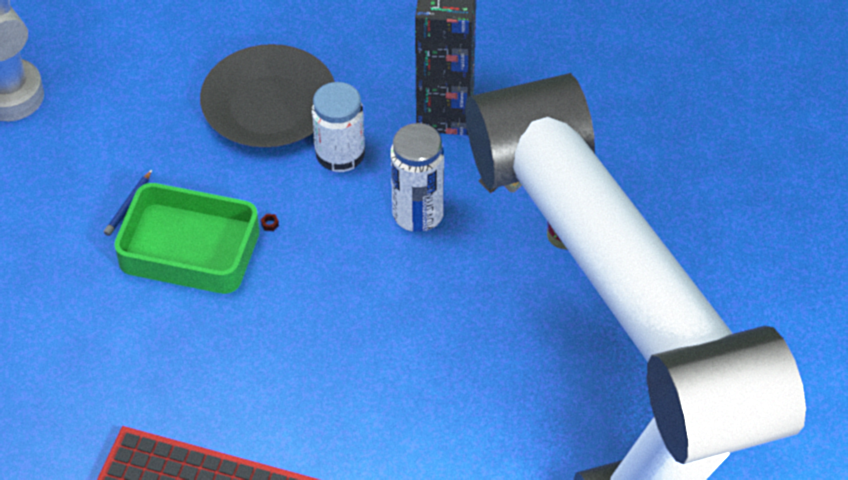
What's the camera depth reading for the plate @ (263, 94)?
2.40 meters.

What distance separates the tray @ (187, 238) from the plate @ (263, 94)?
0.24 meters.

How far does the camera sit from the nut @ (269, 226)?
2.27 meters.

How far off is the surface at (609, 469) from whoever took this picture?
1.91 meters.

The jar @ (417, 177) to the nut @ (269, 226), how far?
0.20 meters.

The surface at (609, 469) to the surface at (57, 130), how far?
0.87 meters.

